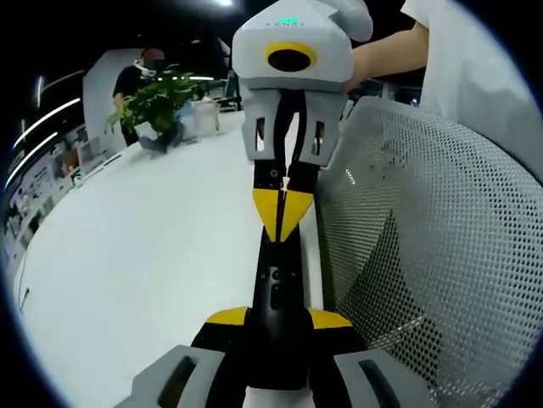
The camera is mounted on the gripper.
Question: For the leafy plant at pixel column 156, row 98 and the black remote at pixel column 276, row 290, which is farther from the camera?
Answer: The leafy plant

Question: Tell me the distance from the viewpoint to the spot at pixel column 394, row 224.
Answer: 14.7 centimeters

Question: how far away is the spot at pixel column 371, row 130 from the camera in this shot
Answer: 18.5 centimeters

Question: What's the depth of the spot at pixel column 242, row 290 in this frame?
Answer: 14.0 centimeters

